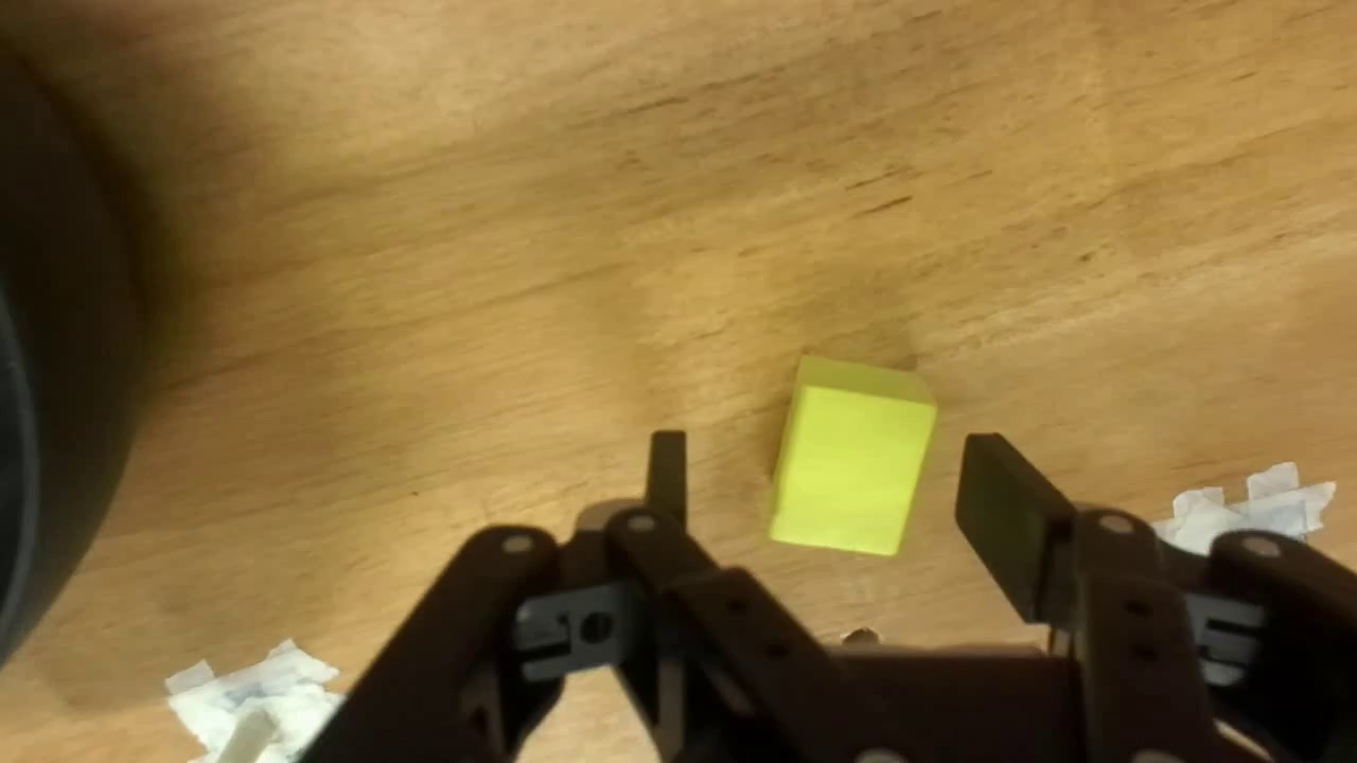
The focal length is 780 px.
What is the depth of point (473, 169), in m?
0.166
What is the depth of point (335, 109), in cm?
16.1
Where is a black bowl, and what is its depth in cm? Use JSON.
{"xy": [63, 318], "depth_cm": 11.7}
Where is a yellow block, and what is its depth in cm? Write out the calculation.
Position in the image: (853, 461)
Opposite edges: (834, 548), (871, 367)
Apparent size = sqrt((871 - 834)**2 + (548 - 367)**2) = 185 px
Actual size ~ 4.0 cm
Distance = focal length * actual size / apparent size = 780 * 4.0 / 185 = 16.9 cm
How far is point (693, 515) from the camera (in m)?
0.192
